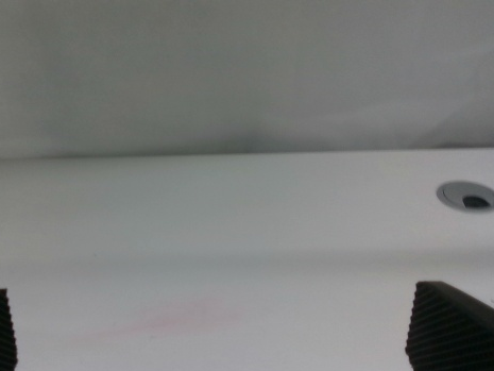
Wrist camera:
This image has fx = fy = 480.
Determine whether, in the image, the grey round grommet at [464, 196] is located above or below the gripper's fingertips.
In the image, the grey round grommet at [464, 196] is above the gripper's fingertips.
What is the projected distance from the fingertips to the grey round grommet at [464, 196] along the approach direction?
Approx. 0.352 meters.
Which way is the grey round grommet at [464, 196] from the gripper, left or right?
Pretty sure it's right.
